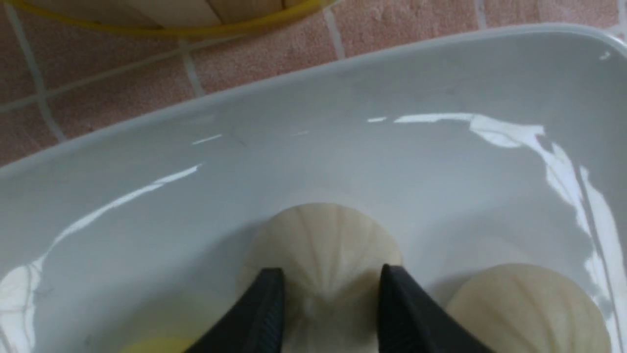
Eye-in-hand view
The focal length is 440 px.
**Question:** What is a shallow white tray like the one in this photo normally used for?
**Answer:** It is normally used for holding or serving food or other items.

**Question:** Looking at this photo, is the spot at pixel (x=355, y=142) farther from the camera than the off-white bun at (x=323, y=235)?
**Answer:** Yes.

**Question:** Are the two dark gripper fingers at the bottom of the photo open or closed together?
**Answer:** open, with a gap

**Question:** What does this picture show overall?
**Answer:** Two dark gripper fingers are over a glossy white tray holding pale, rounded, bun-like objects with ridges, and part of something yellow, on a reddish tile-patterned surface.

